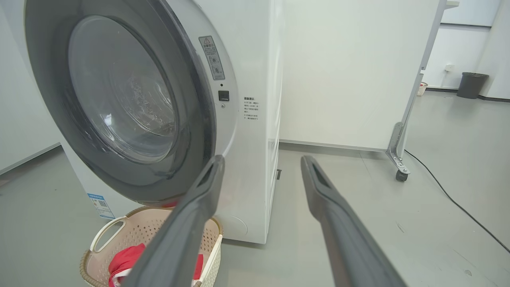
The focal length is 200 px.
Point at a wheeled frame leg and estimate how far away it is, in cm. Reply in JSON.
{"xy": [403, 172], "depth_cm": 82.2}
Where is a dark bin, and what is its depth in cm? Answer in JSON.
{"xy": [466, 89], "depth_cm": 213.6}
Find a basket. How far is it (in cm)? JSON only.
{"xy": [144, 220], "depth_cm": 52.8}
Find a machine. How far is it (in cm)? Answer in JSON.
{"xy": [179, 60], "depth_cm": 26.9}
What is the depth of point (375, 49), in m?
0.75
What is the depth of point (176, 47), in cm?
26.5
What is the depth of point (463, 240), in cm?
57.2
